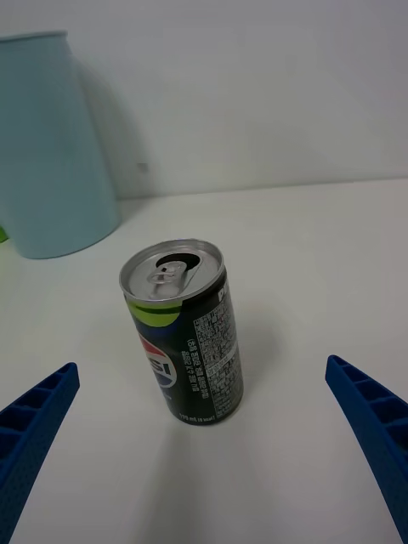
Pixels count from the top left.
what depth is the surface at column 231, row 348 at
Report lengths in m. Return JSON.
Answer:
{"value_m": 0.184}
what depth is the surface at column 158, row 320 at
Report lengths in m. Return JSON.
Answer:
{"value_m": 0.155}
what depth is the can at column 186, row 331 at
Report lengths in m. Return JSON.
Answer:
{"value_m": 0.157}
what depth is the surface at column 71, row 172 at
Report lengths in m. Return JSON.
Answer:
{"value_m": 0.382}
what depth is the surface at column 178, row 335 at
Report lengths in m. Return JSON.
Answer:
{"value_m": 0.158}
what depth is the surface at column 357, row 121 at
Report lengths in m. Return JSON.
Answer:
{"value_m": 0.415}
